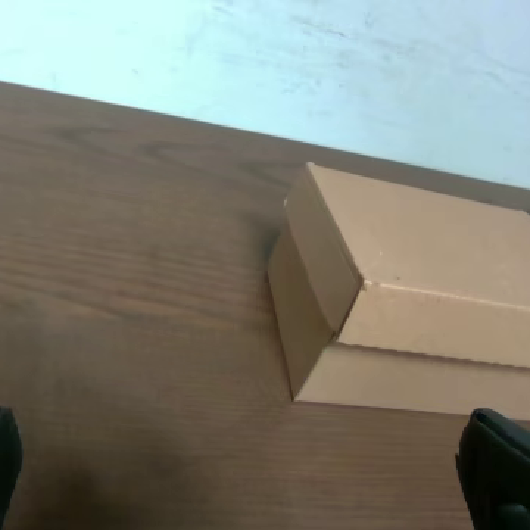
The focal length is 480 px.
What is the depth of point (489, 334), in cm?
27.0
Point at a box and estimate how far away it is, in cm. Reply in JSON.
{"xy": [446, 315], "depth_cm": 25.8}
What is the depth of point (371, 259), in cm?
25.5
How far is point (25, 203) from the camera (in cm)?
38.3
